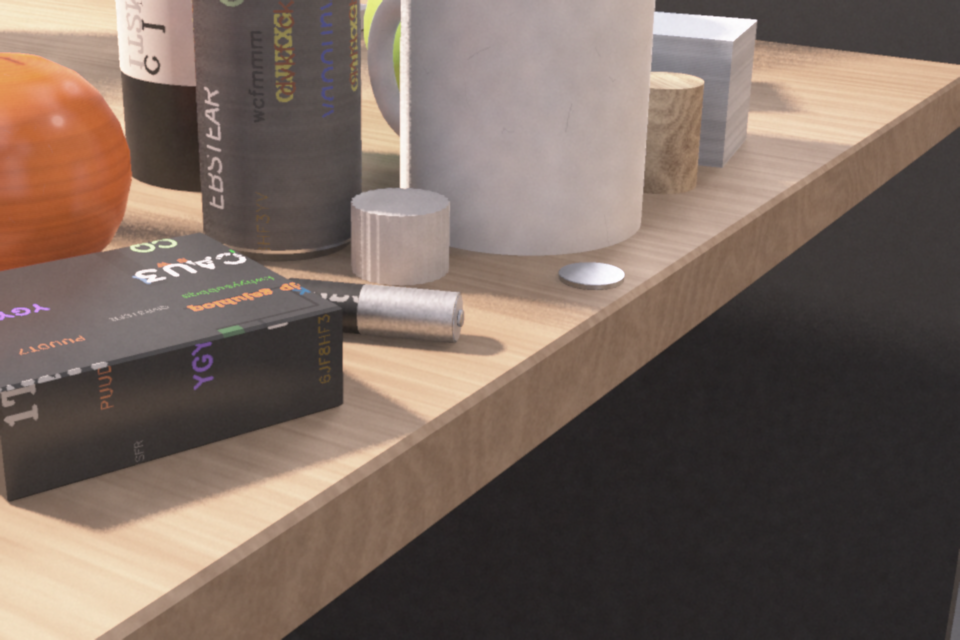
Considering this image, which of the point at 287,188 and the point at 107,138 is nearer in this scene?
the point at 107,138

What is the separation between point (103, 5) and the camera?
918 mm

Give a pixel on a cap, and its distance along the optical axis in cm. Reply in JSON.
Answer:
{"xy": [400, 236], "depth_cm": 44.9}

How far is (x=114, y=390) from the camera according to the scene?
328 mm

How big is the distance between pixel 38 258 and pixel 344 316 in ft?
0.296

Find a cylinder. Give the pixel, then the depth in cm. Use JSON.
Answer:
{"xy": [673, 133], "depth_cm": 54.6}

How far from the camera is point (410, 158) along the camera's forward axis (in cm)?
49.7

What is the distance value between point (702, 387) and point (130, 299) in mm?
759

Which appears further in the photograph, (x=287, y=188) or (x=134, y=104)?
(x=134, y=104)

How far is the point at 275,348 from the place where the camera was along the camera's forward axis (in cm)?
35.3

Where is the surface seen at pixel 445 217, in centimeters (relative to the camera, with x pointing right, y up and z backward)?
(-1.1, 3.2, -45.7)

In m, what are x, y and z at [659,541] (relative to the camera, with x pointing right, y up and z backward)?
(0.140, -0.172, -1.139)

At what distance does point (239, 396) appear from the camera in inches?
13.79

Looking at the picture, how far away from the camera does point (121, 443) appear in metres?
0.334

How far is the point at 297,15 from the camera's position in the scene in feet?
1.452

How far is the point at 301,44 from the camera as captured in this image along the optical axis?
446 millimetres

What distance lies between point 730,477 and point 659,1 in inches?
13.83

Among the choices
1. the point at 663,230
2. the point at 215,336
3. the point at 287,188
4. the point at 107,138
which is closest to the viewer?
the point at 215,336

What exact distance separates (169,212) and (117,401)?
0.201m
